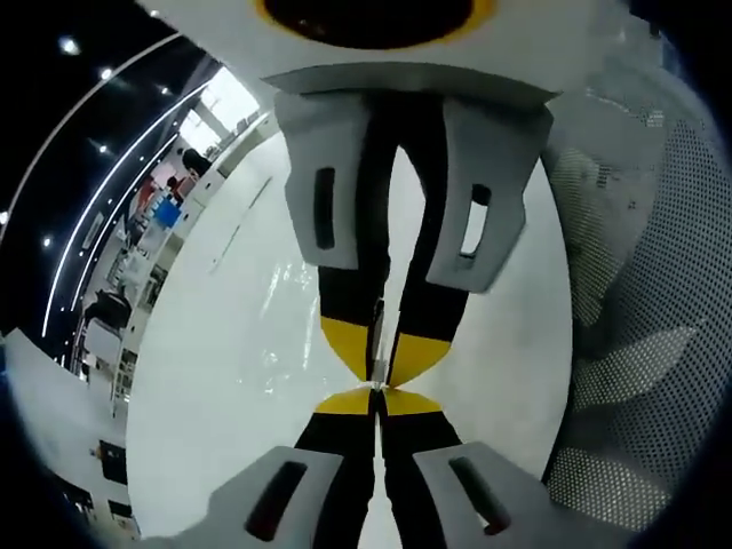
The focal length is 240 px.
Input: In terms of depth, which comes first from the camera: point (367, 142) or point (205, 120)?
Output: point (367, 142)
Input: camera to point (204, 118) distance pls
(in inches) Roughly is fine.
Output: 146
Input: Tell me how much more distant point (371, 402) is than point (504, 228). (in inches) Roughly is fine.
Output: 1
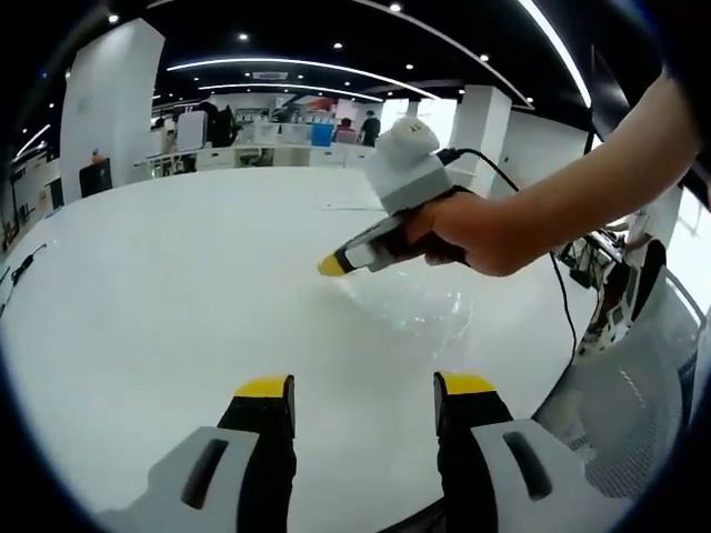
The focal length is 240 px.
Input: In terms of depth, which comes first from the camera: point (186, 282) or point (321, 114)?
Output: point (186, 282)
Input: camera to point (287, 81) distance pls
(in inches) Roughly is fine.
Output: 177
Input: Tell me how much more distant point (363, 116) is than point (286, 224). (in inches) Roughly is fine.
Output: 201
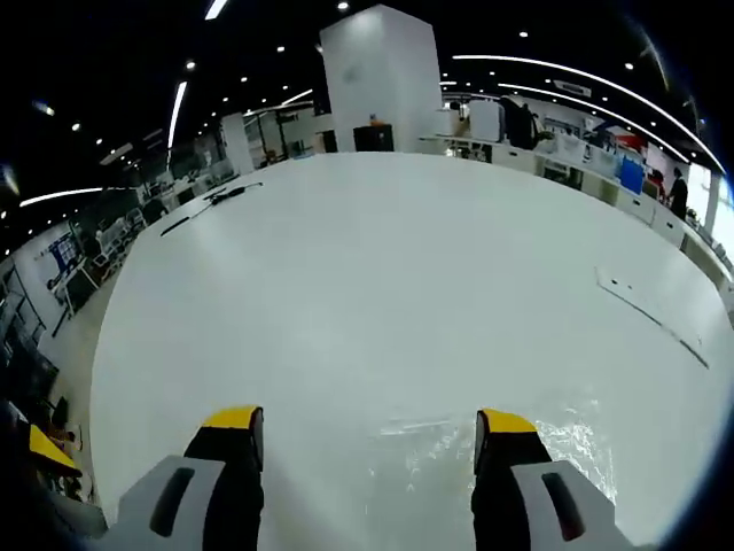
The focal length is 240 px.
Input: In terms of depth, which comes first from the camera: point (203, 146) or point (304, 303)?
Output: point (304, 303)
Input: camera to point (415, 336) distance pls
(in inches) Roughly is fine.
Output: 7
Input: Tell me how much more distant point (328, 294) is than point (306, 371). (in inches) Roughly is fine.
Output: 3
